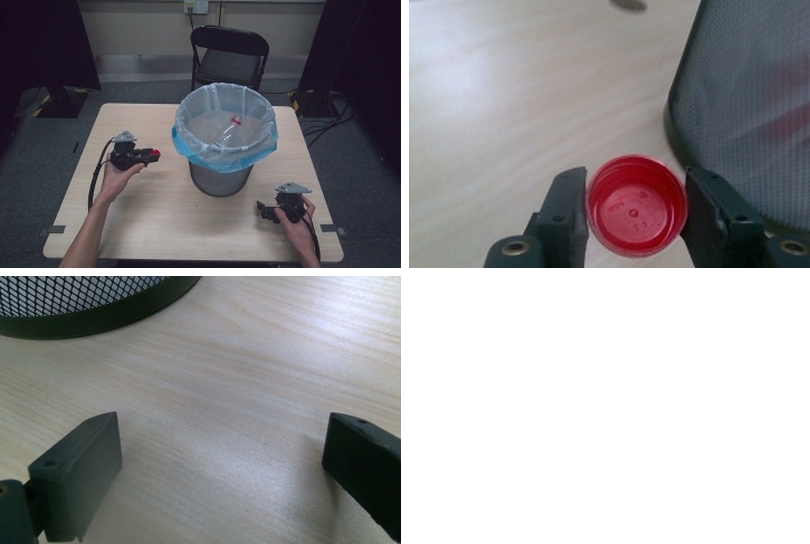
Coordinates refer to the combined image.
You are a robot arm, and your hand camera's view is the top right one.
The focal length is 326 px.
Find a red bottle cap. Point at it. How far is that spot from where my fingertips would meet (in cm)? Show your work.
Where the fingertips would meet: at (632, 195), depth ≈ 11.4 cm
Red bottle cap: at (635, 206), depth ≈ 9.5 cm
Forward = object depth − fingertip depth = 9.5 − 11.4 = -1.9 cm
Right of the fingertips ≈ -0.1 cm
Down from the fingertips ≈ 0.2 cm
Distance = √(forward² + right² + down²) = √((-1.9)² + (-0.1)² + 0.2²) = 1.9 cm
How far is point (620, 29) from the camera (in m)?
0.356
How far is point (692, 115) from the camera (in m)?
0.221
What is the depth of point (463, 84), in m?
0.252
